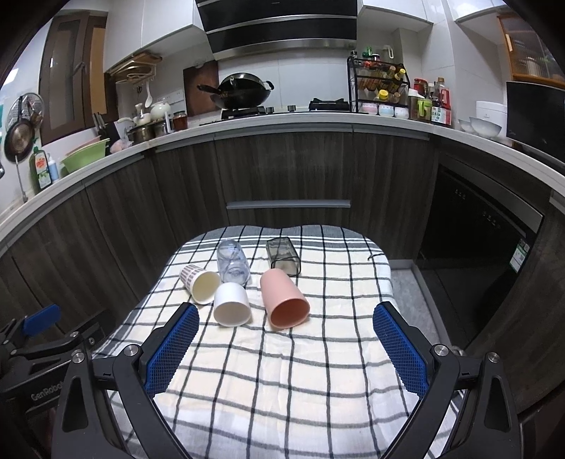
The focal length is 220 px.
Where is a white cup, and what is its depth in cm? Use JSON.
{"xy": [232, 311], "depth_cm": 36.2}
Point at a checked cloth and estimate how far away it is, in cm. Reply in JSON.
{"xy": [318, 388], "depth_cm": 26.9}
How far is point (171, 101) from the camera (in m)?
1.17
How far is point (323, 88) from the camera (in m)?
1.10
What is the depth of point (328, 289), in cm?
44.6
